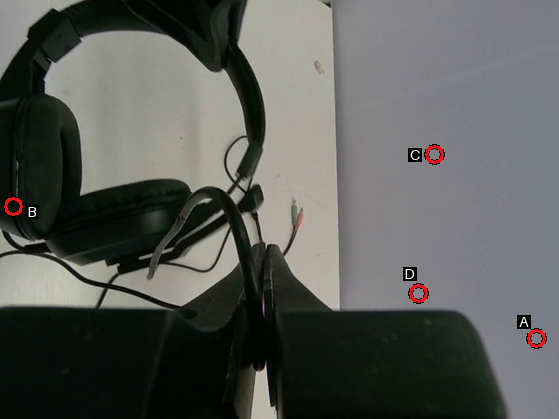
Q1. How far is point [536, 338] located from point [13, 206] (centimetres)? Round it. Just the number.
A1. 60

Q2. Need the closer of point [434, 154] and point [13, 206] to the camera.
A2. point [13, 206]

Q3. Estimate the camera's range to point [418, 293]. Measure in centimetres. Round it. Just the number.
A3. 59

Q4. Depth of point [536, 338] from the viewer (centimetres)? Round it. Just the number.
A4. 47

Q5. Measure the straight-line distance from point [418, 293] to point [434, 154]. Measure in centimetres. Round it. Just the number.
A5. 24

